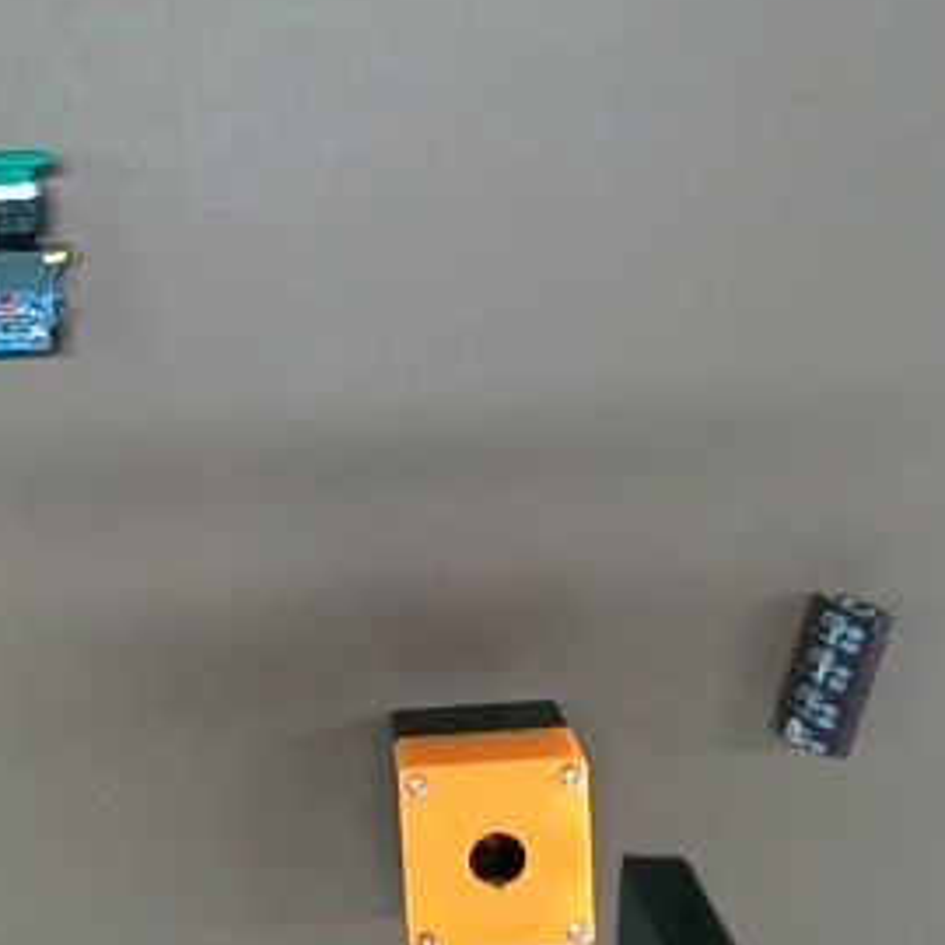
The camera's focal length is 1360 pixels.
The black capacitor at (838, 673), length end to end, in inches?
I'd say 2.5 inches.
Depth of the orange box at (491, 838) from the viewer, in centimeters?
53.1 centimeters or so.
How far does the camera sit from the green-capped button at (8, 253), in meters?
About 0.519 meters from the camera.
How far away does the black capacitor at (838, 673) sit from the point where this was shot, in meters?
0.550 meters or so.
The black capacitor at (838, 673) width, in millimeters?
That'd be about 33 millimeters.
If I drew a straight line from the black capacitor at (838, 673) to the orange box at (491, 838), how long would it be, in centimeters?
That's roughly 15.7 centimeters.
